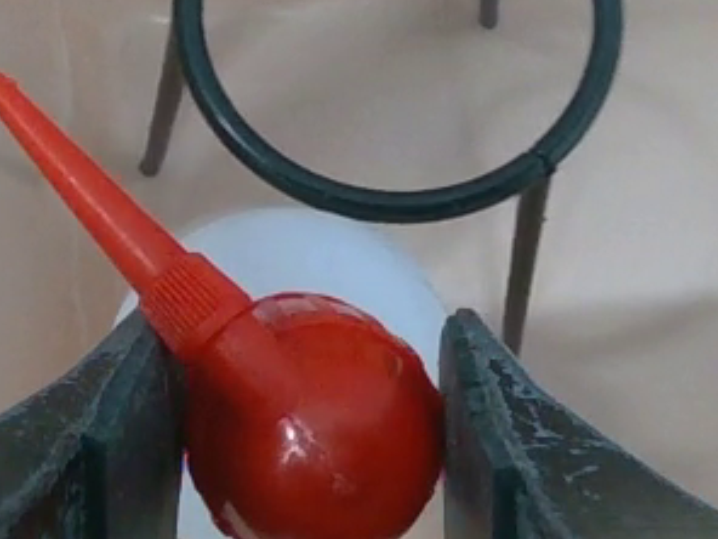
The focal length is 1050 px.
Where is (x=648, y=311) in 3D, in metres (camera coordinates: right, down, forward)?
(0.088, 0.013, 0.318)

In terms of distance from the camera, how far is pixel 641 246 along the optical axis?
1.047ft

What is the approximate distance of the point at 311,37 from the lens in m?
0.315

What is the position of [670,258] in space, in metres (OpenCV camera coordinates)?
(0.095, -0.004, 0.319)

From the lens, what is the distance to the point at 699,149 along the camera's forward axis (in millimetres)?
322

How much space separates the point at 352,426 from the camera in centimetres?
12.2

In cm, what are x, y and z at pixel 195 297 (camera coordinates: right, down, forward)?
(-2.0, 0.3, 12.8)

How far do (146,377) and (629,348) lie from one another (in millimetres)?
227

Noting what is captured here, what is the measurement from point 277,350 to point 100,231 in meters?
0.027

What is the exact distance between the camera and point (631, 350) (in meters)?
0.317

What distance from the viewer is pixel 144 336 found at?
0.127m

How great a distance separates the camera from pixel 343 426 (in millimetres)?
122

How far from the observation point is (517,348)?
311 mm

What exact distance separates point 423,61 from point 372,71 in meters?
0.016

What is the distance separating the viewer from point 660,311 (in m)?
0.318

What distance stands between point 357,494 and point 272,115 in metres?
0.207

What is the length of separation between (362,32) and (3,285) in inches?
6.05
